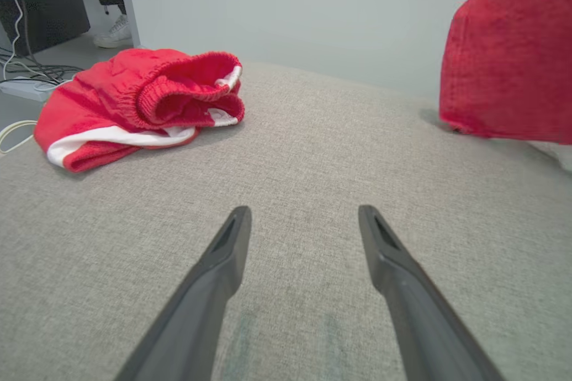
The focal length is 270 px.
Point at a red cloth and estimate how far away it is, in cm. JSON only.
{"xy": [138, 103], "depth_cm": 20.1}
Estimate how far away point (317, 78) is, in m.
0.407
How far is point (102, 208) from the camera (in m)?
0.180
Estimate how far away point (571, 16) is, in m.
0.211
